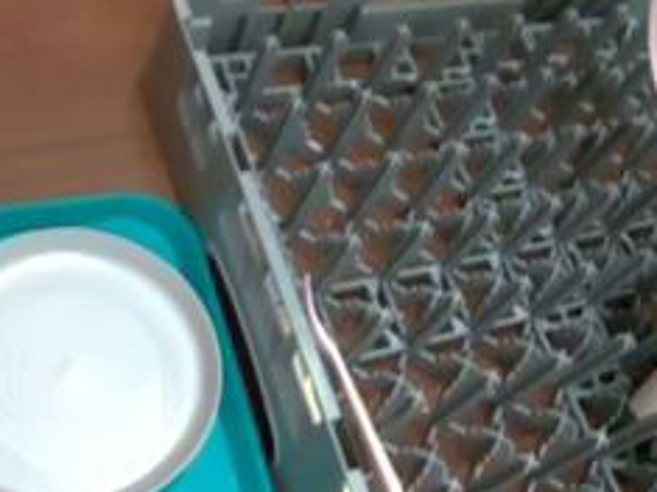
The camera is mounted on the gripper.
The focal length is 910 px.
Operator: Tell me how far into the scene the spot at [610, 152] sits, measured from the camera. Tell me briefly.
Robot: 756 mm.
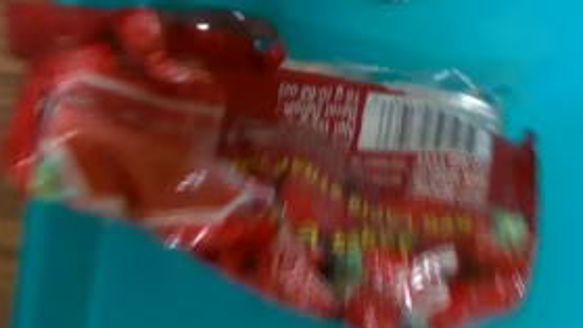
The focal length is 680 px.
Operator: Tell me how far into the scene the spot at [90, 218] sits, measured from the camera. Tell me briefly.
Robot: 196 mm.
